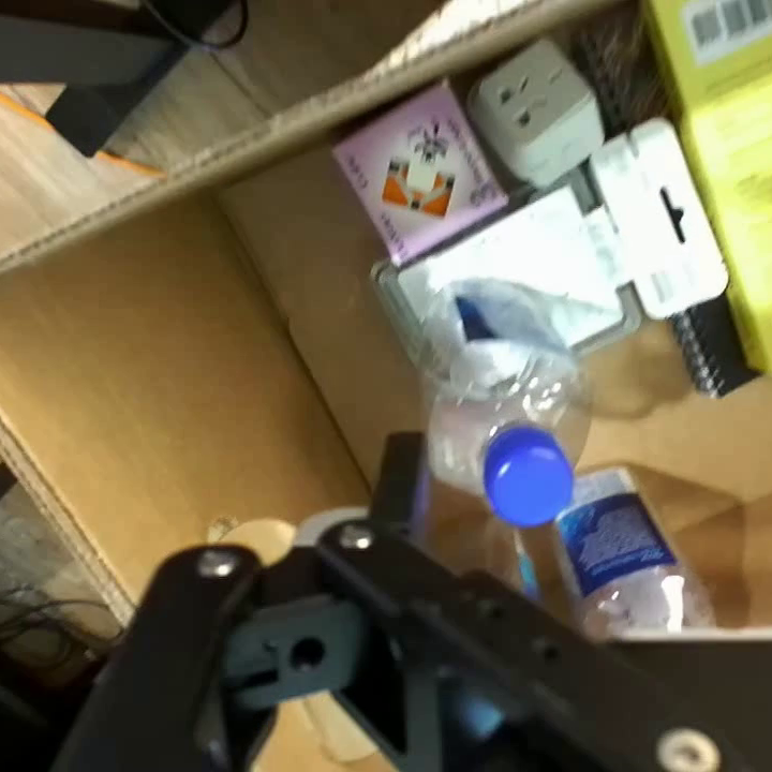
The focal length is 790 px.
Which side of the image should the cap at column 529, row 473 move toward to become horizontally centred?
Left.
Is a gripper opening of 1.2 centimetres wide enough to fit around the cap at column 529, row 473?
No.
